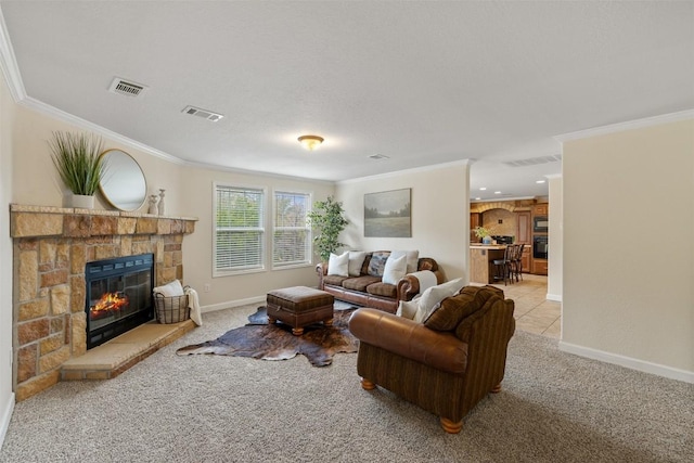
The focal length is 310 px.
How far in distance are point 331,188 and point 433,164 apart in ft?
8.11

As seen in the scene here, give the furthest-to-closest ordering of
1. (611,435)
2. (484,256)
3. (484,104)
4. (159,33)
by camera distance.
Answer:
(484,256) > (484,104) > (611,435) > (159,33)

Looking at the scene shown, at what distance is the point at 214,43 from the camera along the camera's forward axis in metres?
1.80

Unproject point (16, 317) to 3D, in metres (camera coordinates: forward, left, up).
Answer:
(2.45, 2.57, -0.67)

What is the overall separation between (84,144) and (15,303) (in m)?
1.58

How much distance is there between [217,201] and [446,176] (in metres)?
3.79

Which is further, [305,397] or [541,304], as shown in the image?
[541,304]

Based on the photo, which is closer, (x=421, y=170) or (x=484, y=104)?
(x=484, y=104)

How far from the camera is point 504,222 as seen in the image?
430 inches

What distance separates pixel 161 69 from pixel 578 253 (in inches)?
165

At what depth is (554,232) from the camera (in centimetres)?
588

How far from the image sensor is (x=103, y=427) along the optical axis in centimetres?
212

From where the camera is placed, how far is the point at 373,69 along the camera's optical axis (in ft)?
6.84

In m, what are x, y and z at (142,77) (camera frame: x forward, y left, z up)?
(2.21, 1.44, 1.08)

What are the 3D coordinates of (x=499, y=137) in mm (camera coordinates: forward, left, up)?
(3568, -1731, 1072)

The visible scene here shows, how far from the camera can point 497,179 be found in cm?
660

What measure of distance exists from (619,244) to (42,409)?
518 cm

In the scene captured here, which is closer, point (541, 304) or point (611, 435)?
point (611, 435)

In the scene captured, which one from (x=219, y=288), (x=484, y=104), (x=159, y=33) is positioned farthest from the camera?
(x=219, y=288)

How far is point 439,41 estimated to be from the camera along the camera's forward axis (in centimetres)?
177

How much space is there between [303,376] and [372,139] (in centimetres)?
263

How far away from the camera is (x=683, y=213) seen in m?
2.82

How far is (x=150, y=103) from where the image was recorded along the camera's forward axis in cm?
266
